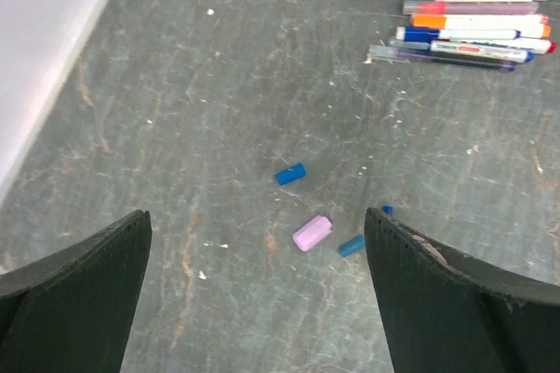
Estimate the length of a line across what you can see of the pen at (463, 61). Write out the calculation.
Real span ~ 14.2 cm
Edge pixels: (369, 51), (515, 67)
Span in the image = sqrt((515 - 369)**2 + (67 - 51)**2) = 147 px
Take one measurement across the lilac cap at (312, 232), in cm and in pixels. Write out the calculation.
Real span ~ 4.2 cm
Edge pixels: (297, 244), (328, 220)
Span in the image = sqrt((328 - 297)**2 + (244 - 220)**2) = 39 px
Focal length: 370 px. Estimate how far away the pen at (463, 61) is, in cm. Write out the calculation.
Distance from the camera = focal length * real span / span in the image = 370 * 14.2 / 147 = 35.7 cm
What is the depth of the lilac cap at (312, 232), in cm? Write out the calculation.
Distance from the camera = focal length * real span / span in the image = 370 * 4.2 / 39 = 39.8 cm
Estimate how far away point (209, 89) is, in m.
0.449
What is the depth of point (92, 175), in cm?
49.3
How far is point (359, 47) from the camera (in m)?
0.401
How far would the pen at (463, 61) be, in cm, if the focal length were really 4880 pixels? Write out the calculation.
Distance from the camera = focal length * real span / span in the image = 4880 * 14.2 / 147 = 471.4 cm
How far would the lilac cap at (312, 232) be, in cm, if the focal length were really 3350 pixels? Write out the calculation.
Distance from the camera = focal length * real span / span in the image = 3350 * 4.2 / 39 = 360.8 cm
